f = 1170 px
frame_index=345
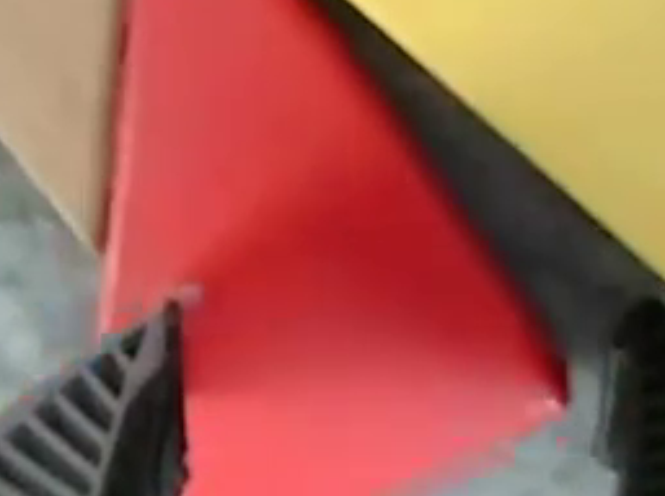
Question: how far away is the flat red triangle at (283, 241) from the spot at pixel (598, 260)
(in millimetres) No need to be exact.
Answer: 34 millimetres

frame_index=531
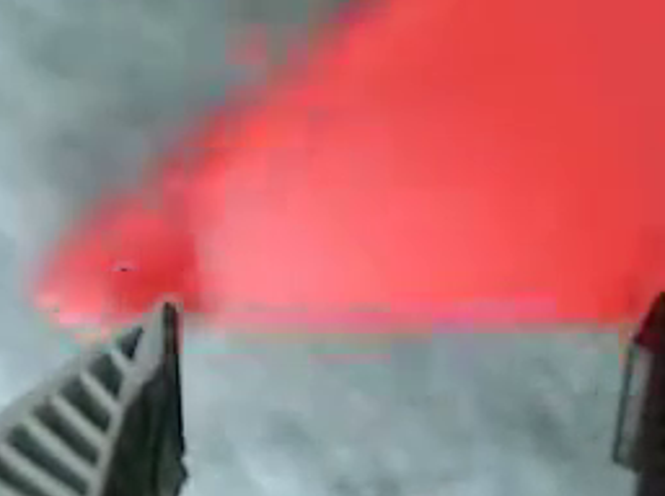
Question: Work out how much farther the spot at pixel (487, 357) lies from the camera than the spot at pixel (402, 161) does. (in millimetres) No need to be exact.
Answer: 21 millimetres

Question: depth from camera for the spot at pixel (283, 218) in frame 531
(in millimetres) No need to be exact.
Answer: 125 millimetres

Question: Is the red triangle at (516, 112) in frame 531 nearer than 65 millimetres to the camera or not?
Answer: no

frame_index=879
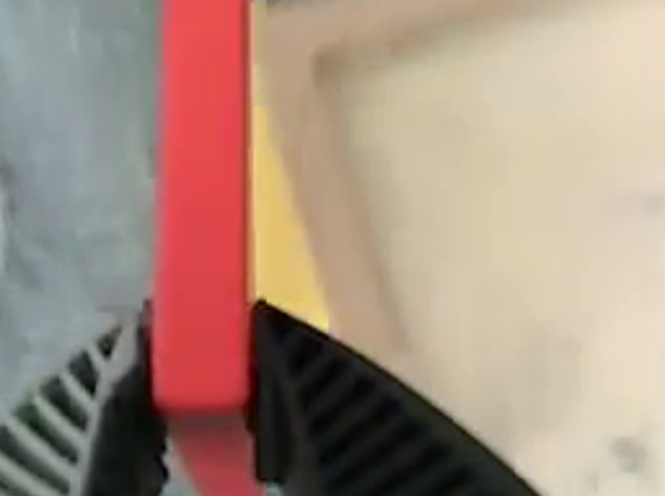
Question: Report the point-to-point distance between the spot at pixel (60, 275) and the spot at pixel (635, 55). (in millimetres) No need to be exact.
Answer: 101 millimetres

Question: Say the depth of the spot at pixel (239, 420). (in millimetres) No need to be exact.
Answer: 114 millimetres

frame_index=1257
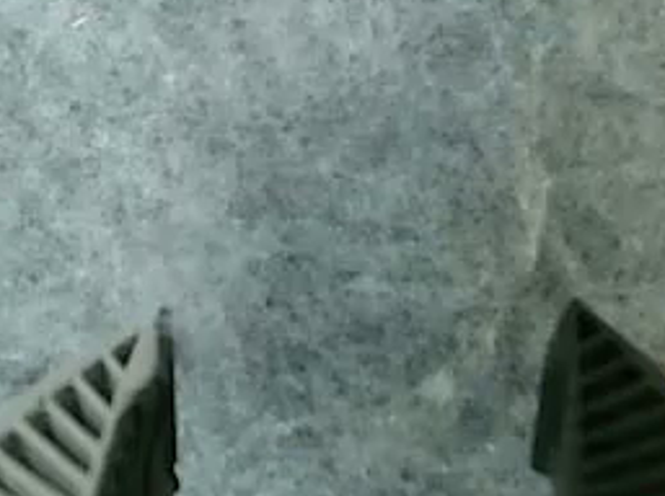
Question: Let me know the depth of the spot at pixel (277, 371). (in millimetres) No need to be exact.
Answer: 154 millimetres

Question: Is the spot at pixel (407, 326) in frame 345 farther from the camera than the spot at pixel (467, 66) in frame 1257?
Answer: no

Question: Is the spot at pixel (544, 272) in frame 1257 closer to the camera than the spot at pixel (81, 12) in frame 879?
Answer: yes

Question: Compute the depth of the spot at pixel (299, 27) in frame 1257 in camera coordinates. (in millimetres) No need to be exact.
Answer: 154 millimetres

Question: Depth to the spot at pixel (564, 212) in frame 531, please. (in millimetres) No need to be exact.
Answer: 126 millimetres

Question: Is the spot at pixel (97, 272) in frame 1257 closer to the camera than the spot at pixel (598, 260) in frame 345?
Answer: no

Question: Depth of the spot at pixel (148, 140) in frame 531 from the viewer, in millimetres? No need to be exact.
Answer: 124 millimetres

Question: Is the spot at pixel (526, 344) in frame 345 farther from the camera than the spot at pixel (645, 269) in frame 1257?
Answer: no

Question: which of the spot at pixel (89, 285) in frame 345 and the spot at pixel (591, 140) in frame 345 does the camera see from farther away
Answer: the spot at pixel (89, 285) in frame 345

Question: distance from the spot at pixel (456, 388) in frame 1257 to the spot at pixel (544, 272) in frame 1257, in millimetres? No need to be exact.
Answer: 19 millimetres

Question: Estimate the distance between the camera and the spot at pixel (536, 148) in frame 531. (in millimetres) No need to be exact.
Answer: 121 millimetres

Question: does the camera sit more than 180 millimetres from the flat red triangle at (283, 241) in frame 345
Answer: no

